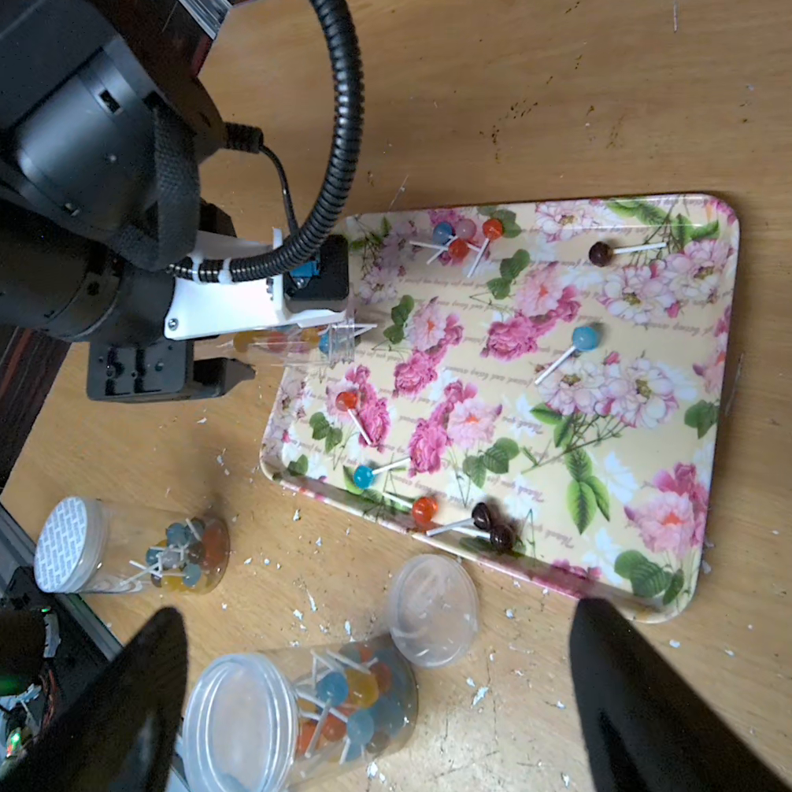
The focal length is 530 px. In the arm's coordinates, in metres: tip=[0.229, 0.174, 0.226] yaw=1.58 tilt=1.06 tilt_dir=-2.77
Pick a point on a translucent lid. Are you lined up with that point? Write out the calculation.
Translucent lid: pixel (72, 537)
Going straight down, the gripper lands at: (615, 636)
Gap right in the picture ≈ -0.288 m
Gap up in the picture ≈ 0.050 m
Picture right, in the arm's axes = (cos(yaw), sin(yaw)) = (cos(1.58), sin(1.58)) = (-0.009, 1.000)
Picture up, in the arm's axes = (-sin(yaw), cos(yaw)) = (-1.000, -0.009)
Move = gap right · picture right + gap up · picture up = -0.288 · (-0.009, 1.000) + 0.050 · (-1.000, -0.009) = (-0.047, -0.288) m
New position = tip + move = (0.229, 0.174) + (-0.047, -0.288) = (0.182, -0.114) m
Distance to move = √((-0.047)² + (-0.288)²) = 0.292 m
Lined up (within 0.02 m)? 0.292 ≥ 0.02, so no
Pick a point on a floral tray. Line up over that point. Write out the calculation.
Floral tray: pixel (587, 451)
Going straight down, the gripper lands at: (615, 636)
Gap right in the picture ≈ 0.003 m
Gap up in the picture ≈ 0.083 m
Picture right, in the arm's axes = (cos(yaw), sin(yaw)) = (cos(1.58), sin(1.58)) = (-0.009, 1.000)
Picture up, in the arm's axes = (-sin(yaw), cos(yaw)) = (-1.000, -0.009)
Move = gap right · picture right + gap up · picture up = 0.003 · (-0.009, 1.000) + 0.083 · (-1.000, -0.009) = (-0.083, 0.002) m
New position = tip + move = (0.229, 0.174) + (-0.083, 0.002) = (0.146, 0.176) m
Distance to move = √((-0.083)² + 0.002²) = 0.083 m
Lined up already (within 0.02 m)? 0.083 ≥ 0.02, so no
